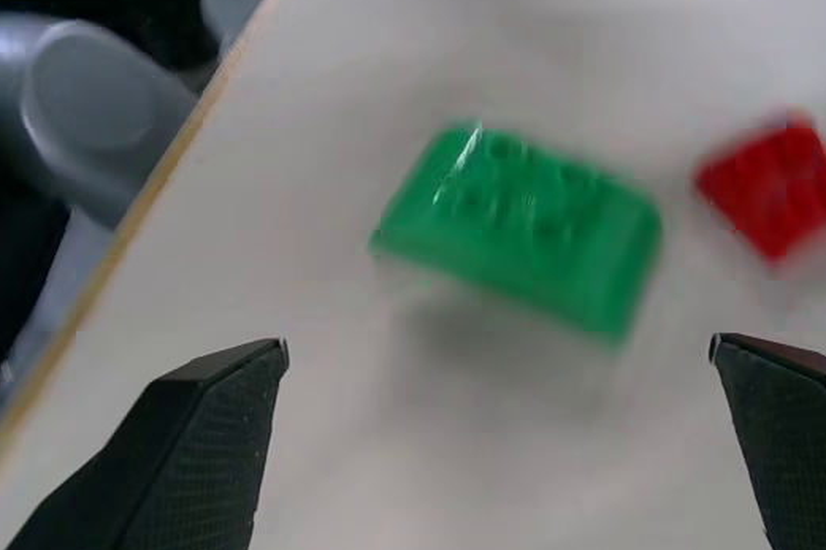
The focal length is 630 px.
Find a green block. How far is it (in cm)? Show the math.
Pixel: (533, 225)
Edge pixels: (407, 178), (648, 270)
Span in pixels = sqrt((648 - 407)**2 + (270 - 178)**2) = 258 px
Real span ~ 6.4 cm
Distance from the camera = focal length * real span / span in pixels = 630 * 6.4 / 258 = 15.6 cm
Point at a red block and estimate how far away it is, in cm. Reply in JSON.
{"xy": [779, 186], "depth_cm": 16.0}
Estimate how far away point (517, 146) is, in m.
0.157
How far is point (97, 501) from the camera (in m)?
0.059
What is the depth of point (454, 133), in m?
0.162
